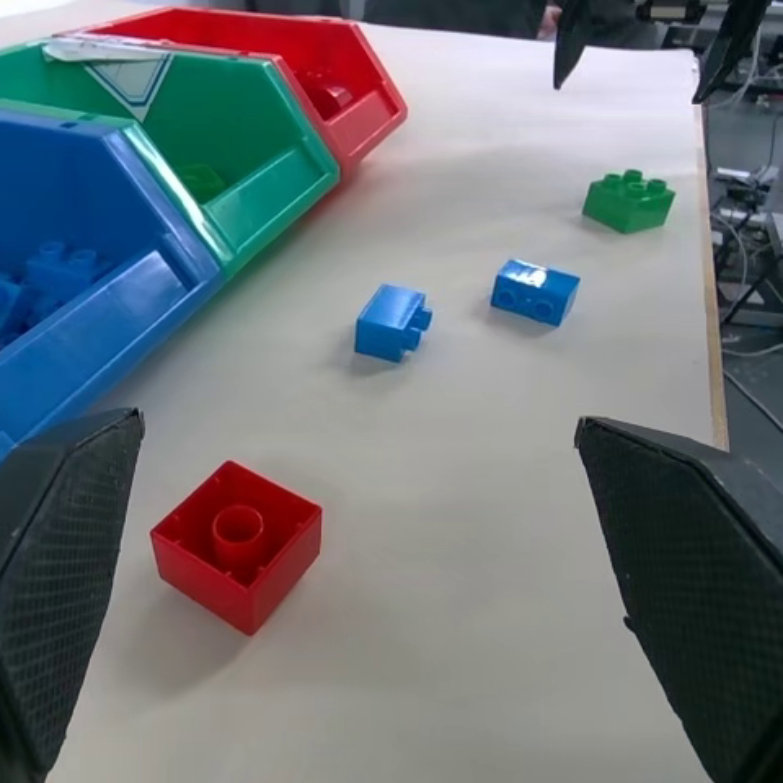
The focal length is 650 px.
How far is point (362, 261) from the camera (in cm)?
31.8
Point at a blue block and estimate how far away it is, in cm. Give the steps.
Location: (392, 325)
Edges: (360, 315), (423, 331)
Size in the image = √((423 − 360)² + (331 − 315)²) = 65 px
Real size ≈ 2.6 cm
Distance = focal length × real size ÷ size in the image = 650 × 2.6 ÷ 65 = 26.0 cm
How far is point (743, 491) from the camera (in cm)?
7.0
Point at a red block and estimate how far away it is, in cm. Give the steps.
Location: (237, 545)
Edges: (196, 599), (274, 485)
Size in the image = √((274 − 196)² + (599 − 485)²) = 138 px
Real size ≈ 3.6 cm
Distance = focal length × real size ÷ size in the image = 650 × 3.6 ÷ 138 = 17.0 cm
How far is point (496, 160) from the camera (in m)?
0.427
